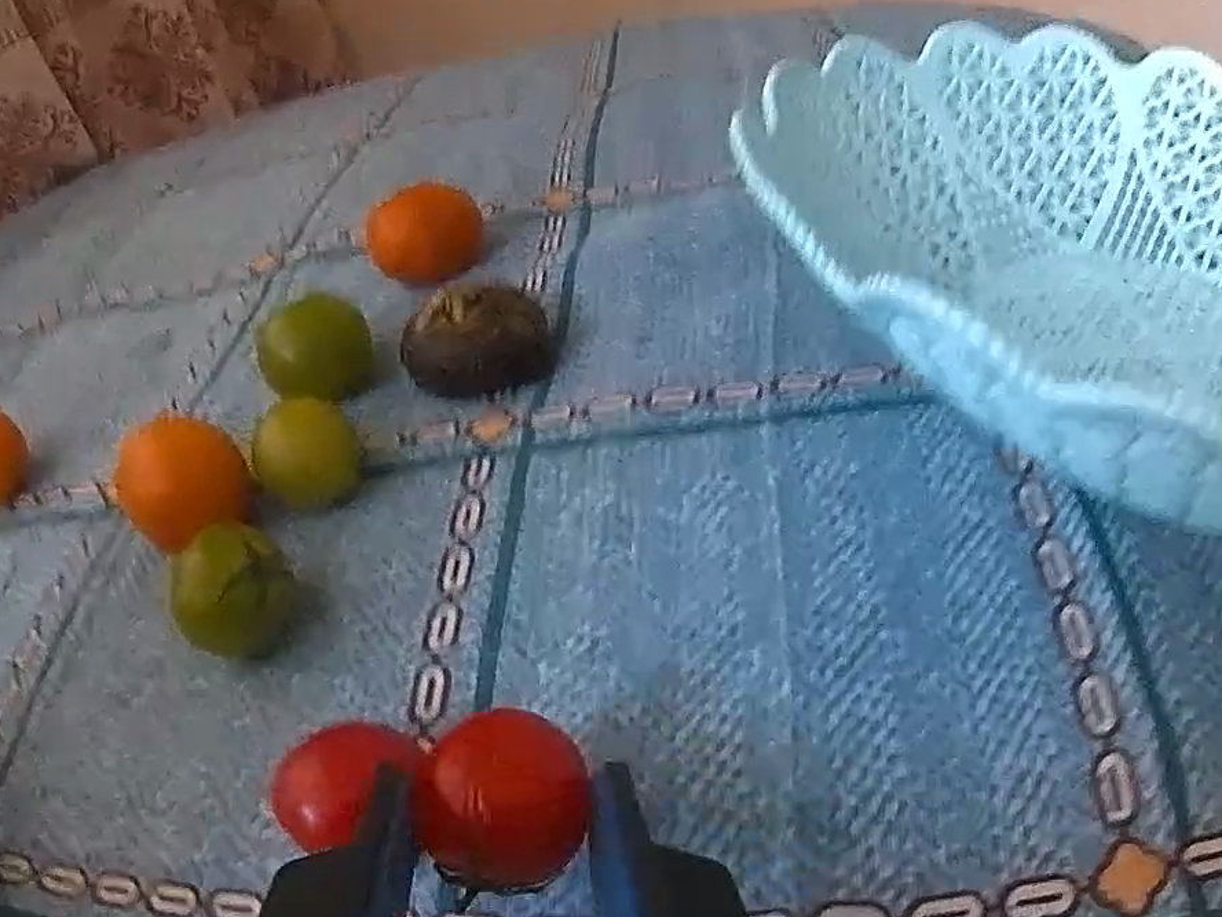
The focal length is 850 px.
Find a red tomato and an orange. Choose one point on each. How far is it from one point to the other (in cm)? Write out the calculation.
Red tomato: at (500, 804), depth ~ 11.6 cm
Orange: at (178, 475), depth ~ 20.4 cm
Difference in the image plane ~ 10.0 cm
Depth difference = 20.4 - 11.6 = 8.8 cm
Straight-line distance = sqrt(difference in the image plane**2 + depth difference**2) = sqrt(10.0**2 + 8.8**2) = 13.3 cm
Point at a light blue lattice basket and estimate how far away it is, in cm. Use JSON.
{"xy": [1089, 182], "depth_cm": 19.1}
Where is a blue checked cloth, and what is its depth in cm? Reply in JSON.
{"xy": [958, 785], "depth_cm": 12.3}
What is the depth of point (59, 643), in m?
0.214
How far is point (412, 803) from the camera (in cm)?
12.1
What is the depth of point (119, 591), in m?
0.220
